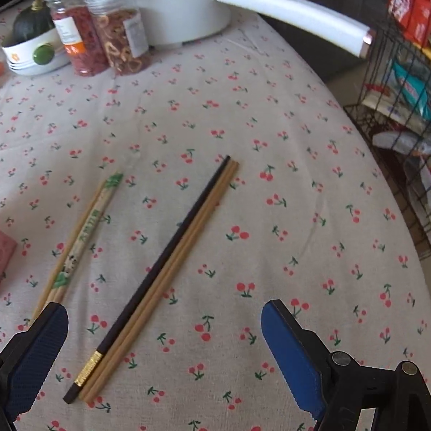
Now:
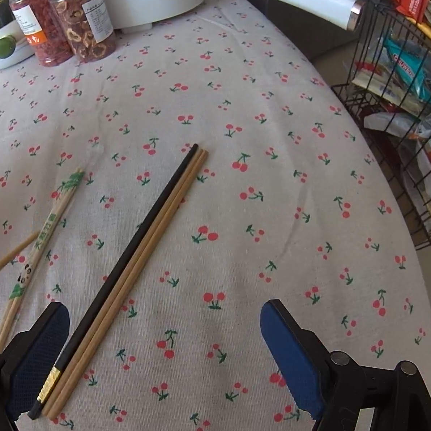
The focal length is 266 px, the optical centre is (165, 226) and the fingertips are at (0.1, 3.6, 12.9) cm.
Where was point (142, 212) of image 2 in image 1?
[182, 213]
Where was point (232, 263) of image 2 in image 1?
[260, 258]
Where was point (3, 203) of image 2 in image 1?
[44, 200]
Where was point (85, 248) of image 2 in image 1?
[129, 243]
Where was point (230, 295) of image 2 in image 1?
[259, 285]
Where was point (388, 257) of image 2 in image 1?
[392, 257]
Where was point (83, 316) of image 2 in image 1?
[127, 303]
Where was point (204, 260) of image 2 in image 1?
[237, 255]
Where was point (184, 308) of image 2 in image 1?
[220, 296]
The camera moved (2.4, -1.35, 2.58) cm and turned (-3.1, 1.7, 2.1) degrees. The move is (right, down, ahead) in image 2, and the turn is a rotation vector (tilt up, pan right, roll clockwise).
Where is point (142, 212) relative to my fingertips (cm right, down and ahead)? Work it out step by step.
In image 1: (182, 213)
Lens distortion: small
Corrected for the turn = (182, 213) rotated by (3.1, -1.7, -2.1) degrees = (173, 198)
Disparity in x = 173 - 142 = 31 px
Pixels from centre = 173 - 165 = 8 px
Depth = (focal length * move right - pixels from centre * move ahead) / disparity = (266 * 2.4 - 8 * 2.58) / 31 = (638.4 - 20.64) / 31 = 617.76 / 31 = 19.9 cm
Right of the camera = (x - centre x) * depth / focal length = (142 - 165) * 19.9 / 266 = -1.7 cm
Down from the camera = (y - centre y) * depth / focal length = (212 - 226) * 19.9 / 266 = -1.0 cm
Offset = (right, down, depth) - fingertips = (-1.7, -1.0, 19.9) - (0.1, 3.6, 12.9) = (-1.8, -4.6, 7.0) cm
Between the fingers? no
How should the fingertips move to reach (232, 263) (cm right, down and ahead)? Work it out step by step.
In image 1: (260, 258)
Lens distortion: small
Corrected for the turn = (260, 258) rotated by (3.1, -1.7, -2.1) degrees = (252, 240)
Disparity in y = 240 - 263 = -23 px
Pixels from centre = 240 - 226 = 14 px
Depth = (focal length * move down - pixels from centre * move ahead) / disparity = (266 * (-1.35) - 14 * 2.58) / (-23) = (-359.1 - 36.12) / (-23) = -395.22 / (-23) = 17.2 cm
Right of the camera = (x - centre x) * depth / focal length = (232 - 165) * 17.2 / 266 = 4.3 cm
Down from the camera = (y - centre y) * depth / focal length = (263 - 226) * 17.2 / 266 = 2.4 cm
Offset = (right, down, depth) - fingertips = (4.3, 2.4, 17.2) - (0.1, 3.6, 12.9) = (4.2, -1.2, 4.3) cm
Between the fingers? no
